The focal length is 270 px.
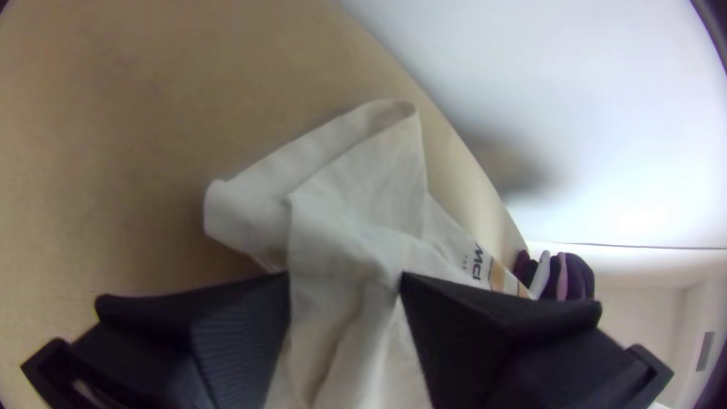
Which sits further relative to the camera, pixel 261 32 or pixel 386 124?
pixel 386 124

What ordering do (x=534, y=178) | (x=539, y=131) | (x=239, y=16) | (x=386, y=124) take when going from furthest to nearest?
(x=534, y=178)
(x=539, y=131)
(x=386, y=124)
(x=239, y=16)

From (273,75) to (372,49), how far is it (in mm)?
111

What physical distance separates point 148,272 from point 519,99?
489mm

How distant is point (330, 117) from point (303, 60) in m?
0.047

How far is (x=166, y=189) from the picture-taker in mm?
111

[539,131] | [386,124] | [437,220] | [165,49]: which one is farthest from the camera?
[539,131]

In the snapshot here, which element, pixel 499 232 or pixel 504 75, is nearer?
pixel 504 75

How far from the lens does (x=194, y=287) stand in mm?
120

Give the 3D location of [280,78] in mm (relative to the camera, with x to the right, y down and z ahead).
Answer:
(-54, -84, 157)

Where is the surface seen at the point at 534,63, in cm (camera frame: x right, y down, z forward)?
(24.2, -19.6, 27.7)

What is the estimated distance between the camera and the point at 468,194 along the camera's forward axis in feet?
1.128

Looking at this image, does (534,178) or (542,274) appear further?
(534,178)

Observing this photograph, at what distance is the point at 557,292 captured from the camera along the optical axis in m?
0.429

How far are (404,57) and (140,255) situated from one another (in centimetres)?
39.9

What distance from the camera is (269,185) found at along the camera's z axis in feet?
0.466

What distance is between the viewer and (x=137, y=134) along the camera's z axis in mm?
98

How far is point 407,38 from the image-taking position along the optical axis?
0.319m

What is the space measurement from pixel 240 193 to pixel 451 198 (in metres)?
0.245

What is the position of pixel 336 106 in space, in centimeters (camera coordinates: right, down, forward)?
(-2.0, -7.3, 18.9)

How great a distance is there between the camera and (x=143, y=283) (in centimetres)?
10.0

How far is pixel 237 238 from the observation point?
0.128 meters

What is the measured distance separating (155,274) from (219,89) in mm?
111
